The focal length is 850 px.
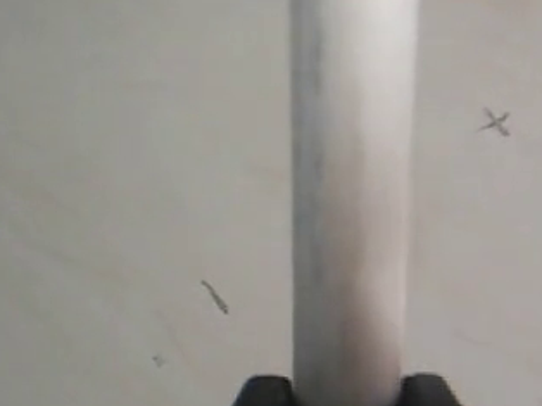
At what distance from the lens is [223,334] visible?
284 millimetres

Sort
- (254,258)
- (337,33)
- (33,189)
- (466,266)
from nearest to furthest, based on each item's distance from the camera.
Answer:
1. (337,33)
2. (466,266)
3. (254,258)
4. (33,189)

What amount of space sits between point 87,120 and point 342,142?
202 millimetres

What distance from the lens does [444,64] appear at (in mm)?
239

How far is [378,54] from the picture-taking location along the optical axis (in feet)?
0.311

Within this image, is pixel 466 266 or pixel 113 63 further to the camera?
pixel 113 63

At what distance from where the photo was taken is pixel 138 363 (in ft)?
0.978

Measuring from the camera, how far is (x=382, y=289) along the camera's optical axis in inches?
4.02

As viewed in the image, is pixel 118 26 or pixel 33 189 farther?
pixel 33 189

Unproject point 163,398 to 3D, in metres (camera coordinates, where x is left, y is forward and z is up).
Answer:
(0.037, 0.297, -0.067)

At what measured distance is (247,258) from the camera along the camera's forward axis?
275mm

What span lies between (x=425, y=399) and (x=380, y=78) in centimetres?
4.1

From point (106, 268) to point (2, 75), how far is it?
0.073m

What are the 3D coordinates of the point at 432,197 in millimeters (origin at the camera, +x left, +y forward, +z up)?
(-48, 249, 2)

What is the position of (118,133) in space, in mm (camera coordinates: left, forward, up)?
(50, 283, 23)

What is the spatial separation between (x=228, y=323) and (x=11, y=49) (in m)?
0.116

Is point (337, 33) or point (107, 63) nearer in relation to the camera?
point (337, 33)

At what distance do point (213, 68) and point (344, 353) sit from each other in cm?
17.5

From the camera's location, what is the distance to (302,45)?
0.098m

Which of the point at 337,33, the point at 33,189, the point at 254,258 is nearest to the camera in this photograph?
the point at 337,33

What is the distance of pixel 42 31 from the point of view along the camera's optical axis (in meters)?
0.285

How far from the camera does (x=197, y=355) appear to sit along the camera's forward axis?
0.289m

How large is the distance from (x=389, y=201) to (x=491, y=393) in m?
0.173
